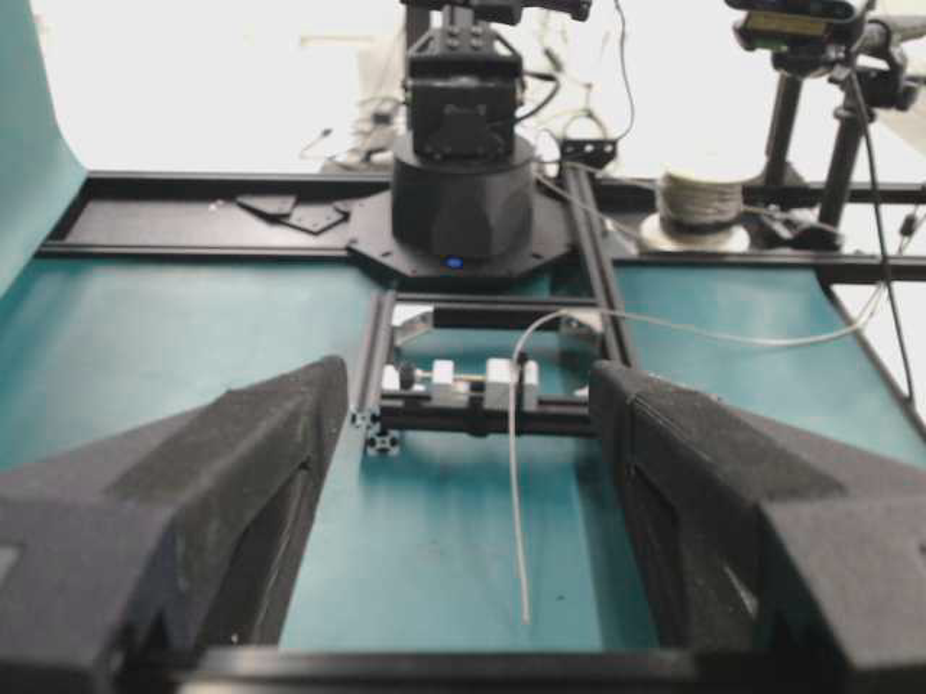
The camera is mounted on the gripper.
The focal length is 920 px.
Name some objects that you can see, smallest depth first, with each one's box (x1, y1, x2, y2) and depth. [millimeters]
1. white clamp block: [485, 359, 540, 412], 584 mm
2. white clamp block: [431, 360, 457, 408], 591 mm
3. white clamp block: [381, 364, 401, 392], 597 mm
4. black metal plate: [349, 192, 573, 285], 814 mm
5. white rope spool: [641, 156, 751, 253], 832 mm
6. black metal plate: [236, 194, 298, 218], 903 mm
7. black metal frame: [763, 72, 803, 187], 931 mm
8. black metal plate: [561, 139, 618, 169], 993 mm

